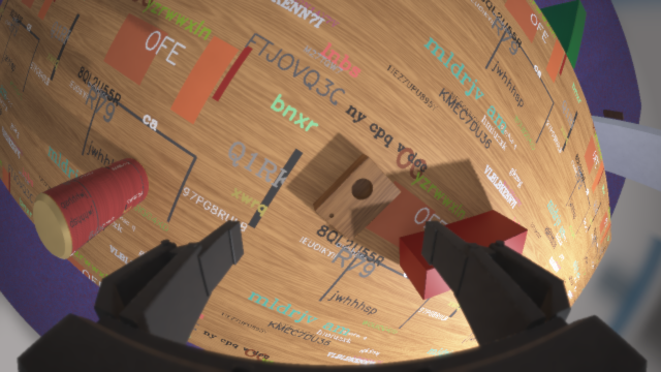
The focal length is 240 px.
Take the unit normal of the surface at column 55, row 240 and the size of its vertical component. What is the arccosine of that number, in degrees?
0
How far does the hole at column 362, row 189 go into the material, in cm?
1.1
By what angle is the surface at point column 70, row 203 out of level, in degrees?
90
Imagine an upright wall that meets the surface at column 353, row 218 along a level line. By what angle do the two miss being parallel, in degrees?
90
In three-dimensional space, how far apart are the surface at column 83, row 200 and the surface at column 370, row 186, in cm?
26.1
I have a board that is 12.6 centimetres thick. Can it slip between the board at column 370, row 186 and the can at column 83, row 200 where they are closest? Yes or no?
Yes.
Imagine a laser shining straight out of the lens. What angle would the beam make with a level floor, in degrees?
71
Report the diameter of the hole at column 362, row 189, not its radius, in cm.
2.2
